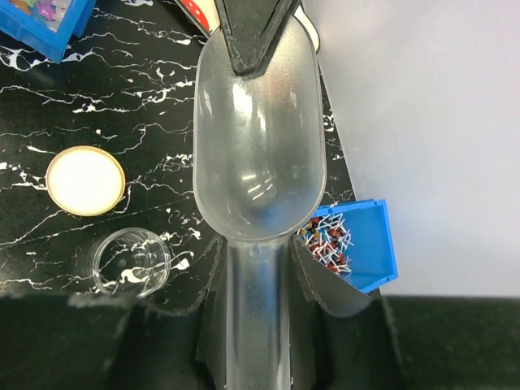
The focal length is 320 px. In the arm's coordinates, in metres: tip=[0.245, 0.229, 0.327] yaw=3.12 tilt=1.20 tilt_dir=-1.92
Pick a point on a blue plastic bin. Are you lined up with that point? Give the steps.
Blue plastic bin: at (17, 23)
Going straight down, the gripper lands at: (101, 258)
Offset right in the image ≈ -0.113 m
Offset up in the image ≈ 0.232 m
Image right, in the arm's axes = (cos(yaw), sin(yaw)) = (cos(3.12), sin(3.12)) = (-1.000, 0.022)
Image up, in the arm's axes = (-sin(yaw), cos(yaw)) = (-0.022, -1.000)
Move = offset right · image right + offset up · image up = -0.113 · (-1.000, 0.022) + 0.232 · (-0.022, -1.000) = (0.108, -0.234) m
New position = tip + move = (0.245, 0.229) + (0.108, -0.234) = (0.353, -0.005) m
Length of the move = √(0.108² + (-0.234)²) = 0.258 m
Lined up (within 0.02 m)? 0.258 ≥ 0.02, so no
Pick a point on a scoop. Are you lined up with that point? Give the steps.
Scoop: at (258, 149)
Going straight down, the gripper lands at: (101, 258)
Offset right in the image ≈ -0.012 m (measured in the arm's xy plane; from this camera angle, the point appears right of the landing spot)
Offset up in the image ≈ 0.038 m
Image right, in the arm's axes = (cos(yaw), sin(yaw)) = (cos(3.12), sin(3.12)) = (-1.000, 0.022)
Image up, in the arm's axes = (-sin(yaw), cos(yaw)) = (-0.022, -1.000)
Move = offset right · image right + offset up · image up = -0.012 · (-1.000, 0.022) + 0.038 · (-0.022, -1.000) = (0.011, -0.038) m
New position = tip + move = (0.245, 0.229) + (0.011, -0.038) = (0.256, 0.191) m
Length of the move = √(0.011² + (-0.038)²) = 0.040 m
Lined up (within 0.02 m)? 0.040 ≥ 0.02, so no
